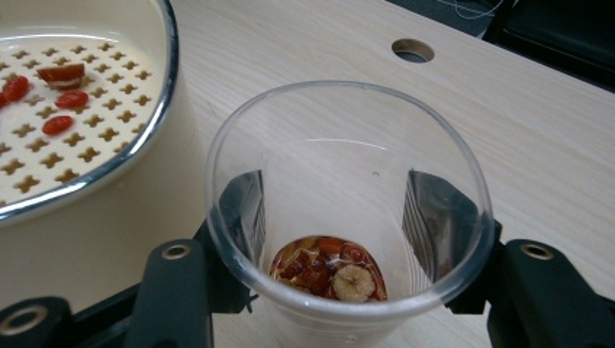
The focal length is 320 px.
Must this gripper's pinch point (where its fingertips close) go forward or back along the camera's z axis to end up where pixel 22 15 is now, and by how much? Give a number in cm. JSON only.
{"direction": "forward", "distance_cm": 4.3}

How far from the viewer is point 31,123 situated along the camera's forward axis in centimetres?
12.7

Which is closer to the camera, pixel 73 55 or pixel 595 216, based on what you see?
pixel 73 55

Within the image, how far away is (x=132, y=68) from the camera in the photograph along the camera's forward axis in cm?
15.2

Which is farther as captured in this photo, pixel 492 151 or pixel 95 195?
pixel 492 151

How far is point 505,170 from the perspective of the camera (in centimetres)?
26.7

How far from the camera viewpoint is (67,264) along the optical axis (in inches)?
4.07

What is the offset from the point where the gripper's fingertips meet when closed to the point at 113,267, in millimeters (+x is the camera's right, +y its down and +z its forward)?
(-82, 29, 7)

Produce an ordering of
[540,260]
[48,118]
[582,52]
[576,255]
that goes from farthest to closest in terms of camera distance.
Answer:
[582,52] → [576,255] → [48,118] → [540,260]

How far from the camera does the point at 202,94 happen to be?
0.30m

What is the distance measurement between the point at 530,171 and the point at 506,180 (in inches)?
1.06

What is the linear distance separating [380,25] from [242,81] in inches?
7.91

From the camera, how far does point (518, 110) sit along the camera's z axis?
1.033 ft

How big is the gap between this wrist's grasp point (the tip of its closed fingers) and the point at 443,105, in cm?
24.7

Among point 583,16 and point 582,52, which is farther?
point 583,16

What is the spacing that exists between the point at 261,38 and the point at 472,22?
1.77 meters

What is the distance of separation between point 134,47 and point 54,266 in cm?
11.3

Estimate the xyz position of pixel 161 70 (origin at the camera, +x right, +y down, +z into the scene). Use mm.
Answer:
(-68, -49, 148)

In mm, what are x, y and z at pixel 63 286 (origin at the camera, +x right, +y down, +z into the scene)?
(-86, 40, 110)

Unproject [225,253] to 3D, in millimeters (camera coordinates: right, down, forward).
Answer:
(-18, 18, 70)

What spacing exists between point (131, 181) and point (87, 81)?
0.08 meters

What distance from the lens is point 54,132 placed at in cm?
12.3

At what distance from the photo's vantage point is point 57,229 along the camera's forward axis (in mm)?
89

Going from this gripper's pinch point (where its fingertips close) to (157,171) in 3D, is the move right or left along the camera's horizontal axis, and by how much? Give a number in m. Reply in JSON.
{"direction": "left", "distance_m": 0.061}

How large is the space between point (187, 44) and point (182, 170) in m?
0.26

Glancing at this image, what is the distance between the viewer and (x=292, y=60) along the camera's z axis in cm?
33.8

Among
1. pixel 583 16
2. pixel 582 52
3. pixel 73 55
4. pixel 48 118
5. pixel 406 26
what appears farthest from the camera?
pixel 583 16
